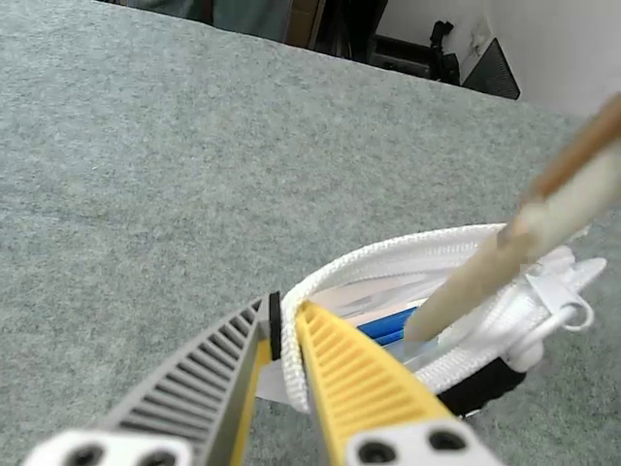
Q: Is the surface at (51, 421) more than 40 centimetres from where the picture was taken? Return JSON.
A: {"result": false}
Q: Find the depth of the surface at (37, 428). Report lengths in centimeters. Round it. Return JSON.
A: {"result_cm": 27}
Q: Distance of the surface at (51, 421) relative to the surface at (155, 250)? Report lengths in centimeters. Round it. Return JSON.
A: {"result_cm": 13}
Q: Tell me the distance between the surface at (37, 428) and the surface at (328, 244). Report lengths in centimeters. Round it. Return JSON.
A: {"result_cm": 24}
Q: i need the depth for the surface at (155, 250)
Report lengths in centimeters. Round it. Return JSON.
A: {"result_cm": 34}
